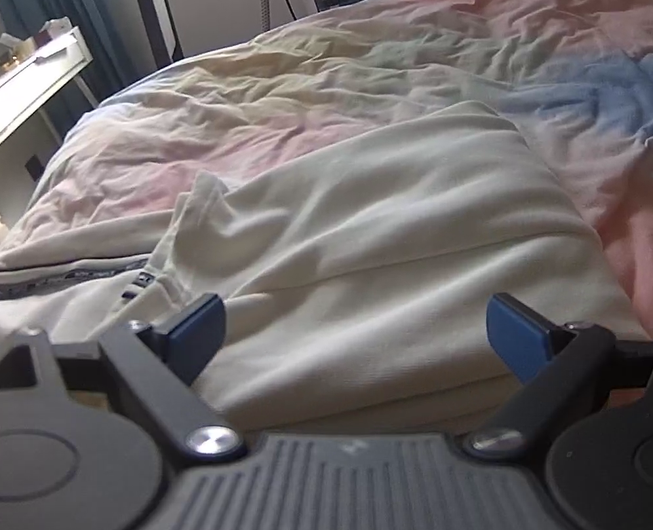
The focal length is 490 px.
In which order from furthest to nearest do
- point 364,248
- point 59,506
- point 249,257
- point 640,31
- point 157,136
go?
point 157,136 > point 640,31 > point 249,257 > point 364,248 > point 59,506

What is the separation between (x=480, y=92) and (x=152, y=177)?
36.0cm

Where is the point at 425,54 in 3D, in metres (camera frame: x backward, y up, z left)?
(-0.519, 0.242, -0.115)

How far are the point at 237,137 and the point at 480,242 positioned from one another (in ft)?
1.239

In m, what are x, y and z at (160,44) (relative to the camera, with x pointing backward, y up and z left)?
(-1.052, 0.523, 0.414)

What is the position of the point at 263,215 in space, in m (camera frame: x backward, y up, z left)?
(-0.344, 0.034, 0.045)

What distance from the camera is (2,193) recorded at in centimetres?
159.9

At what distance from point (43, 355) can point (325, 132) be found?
0.434 meters

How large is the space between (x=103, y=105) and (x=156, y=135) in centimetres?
28.2

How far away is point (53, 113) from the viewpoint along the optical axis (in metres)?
1.818

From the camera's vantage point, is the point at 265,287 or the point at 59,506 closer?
the point at 59,506

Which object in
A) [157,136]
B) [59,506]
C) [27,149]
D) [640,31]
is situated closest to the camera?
[59,506]

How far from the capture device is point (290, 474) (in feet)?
0.183

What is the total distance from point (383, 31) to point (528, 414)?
61.2 centimetres

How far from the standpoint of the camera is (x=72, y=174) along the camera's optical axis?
0.564 meters

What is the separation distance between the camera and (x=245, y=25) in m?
1.676

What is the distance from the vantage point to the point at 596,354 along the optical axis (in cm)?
7.9

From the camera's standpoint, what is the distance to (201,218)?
34.1cm

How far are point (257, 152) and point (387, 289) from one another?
299 mm

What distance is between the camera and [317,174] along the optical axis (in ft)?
1.130

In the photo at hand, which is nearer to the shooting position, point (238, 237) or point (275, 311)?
point (275, 311)

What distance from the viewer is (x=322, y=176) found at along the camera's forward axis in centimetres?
34.0
